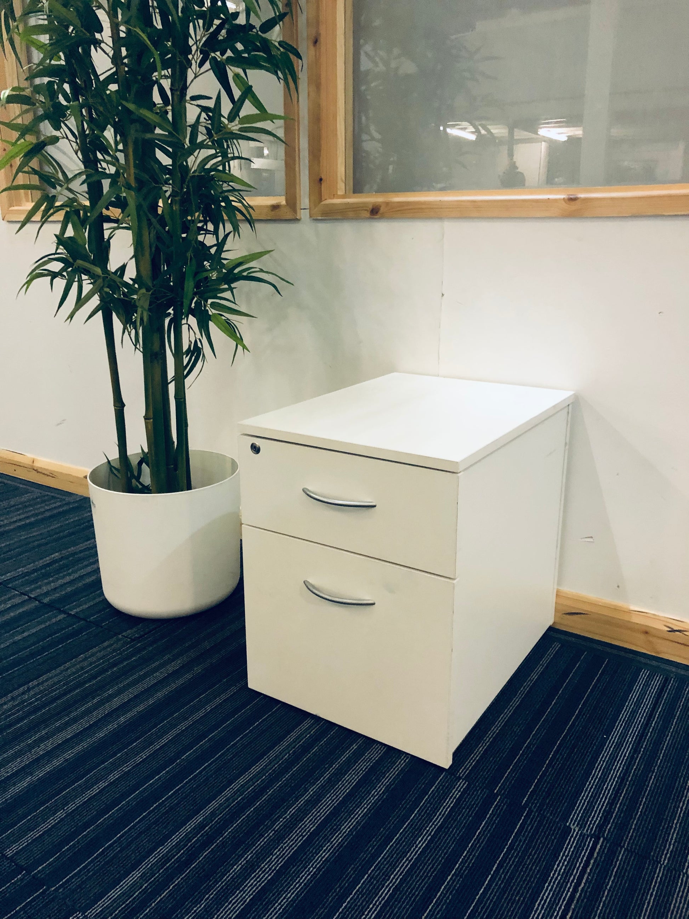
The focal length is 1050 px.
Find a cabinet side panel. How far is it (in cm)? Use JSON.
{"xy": [505, 565], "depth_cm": 205.1}
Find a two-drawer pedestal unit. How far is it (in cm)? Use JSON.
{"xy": [402, 550], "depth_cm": 186.9}
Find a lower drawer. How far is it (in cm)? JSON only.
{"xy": [351, 640], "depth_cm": 197.2}
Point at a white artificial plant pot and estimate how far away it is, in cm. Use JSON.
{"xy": [169, 540], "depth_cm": 236.5}
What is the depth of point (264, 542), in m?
2.04
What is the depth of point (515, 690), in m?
2.17
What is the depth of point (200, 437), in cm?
295.0
